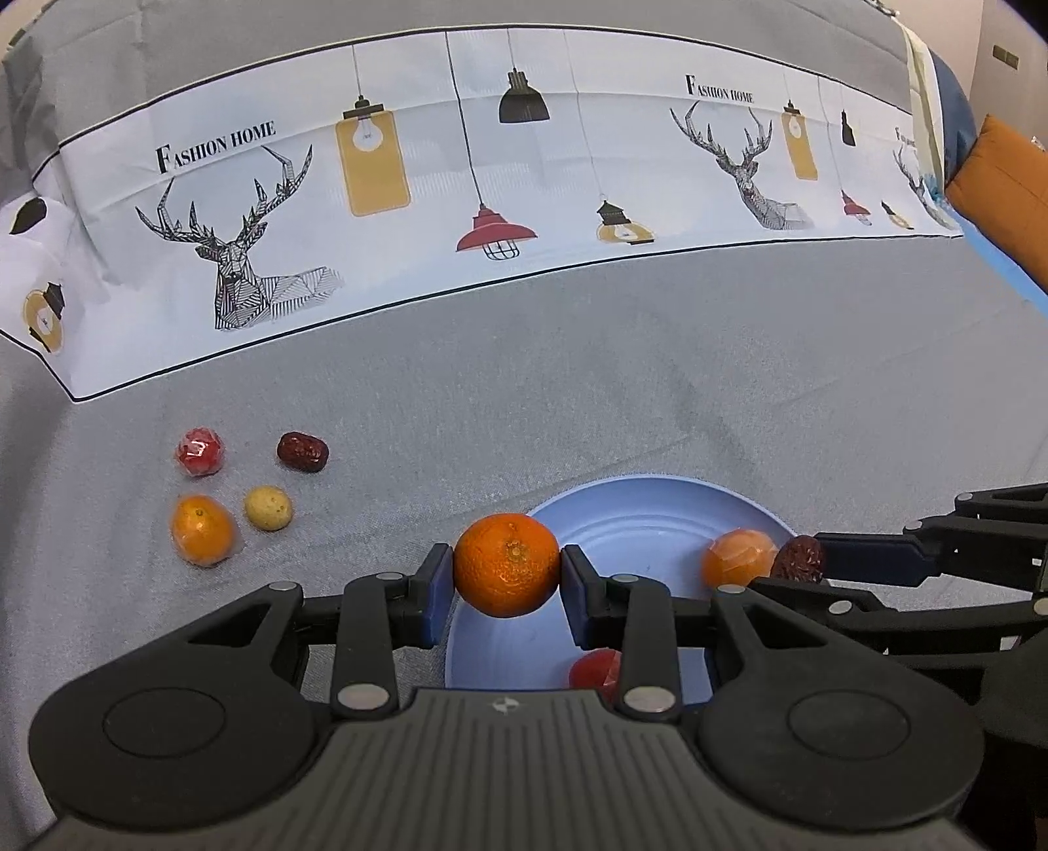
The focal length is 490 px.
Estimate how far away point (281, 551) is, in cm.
24.7
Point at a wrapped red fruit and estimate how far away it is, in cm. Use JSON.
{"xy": [200, 452], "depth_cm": 26.1}
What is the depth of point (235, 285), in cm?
39.0
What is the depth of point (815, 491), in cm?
27.3
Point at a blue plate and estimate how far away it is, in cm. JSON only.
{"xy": [629, 518], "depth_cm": 25.2}
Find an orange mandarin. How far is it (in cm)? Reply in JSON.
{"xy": [506, 573], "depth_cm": 14.2}
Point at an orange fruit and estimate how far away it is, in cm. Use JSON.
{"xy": [737, 557], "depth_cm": 21.4}
